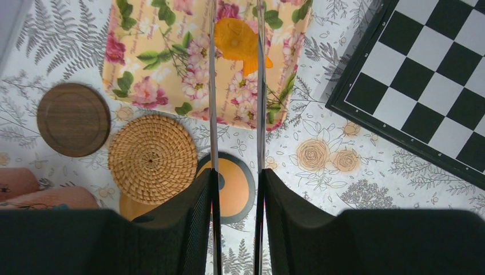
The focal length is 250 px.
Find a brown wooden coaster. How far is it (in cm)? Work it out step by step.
Location: (74, 120)
Opposite edges: (73, 82), (73, 157)
Span in the image = 157 - 82 = 75 px
Actual span: about 9.0 cm
Depth = focal length * actual span / span in the image = 250 * 9.0 / 75 = 30.0 cm
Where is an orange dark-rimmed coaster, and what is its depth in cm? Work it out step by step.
Location: (237, 189)
Opposite edges: (236, 158), (237, 221)
Span in the image = sqrt((237 - 236)^2 + (221 - 158)^2) = 63 px
Actual span: about 8.1 cm
Depth = focal length * actual span / span in the image = 250 * 8.1 / 63 = 32.1 cm
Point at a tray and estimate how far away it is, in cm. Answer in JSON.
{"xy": [166, 63], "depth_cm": 28.5}
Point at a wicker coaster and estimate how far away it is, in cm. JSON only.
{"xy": [152, 158], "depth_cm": 29.2}
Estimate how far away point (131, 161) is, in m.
0.293
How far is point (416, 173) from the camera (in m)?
0.297
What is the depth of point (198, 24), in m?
0.277
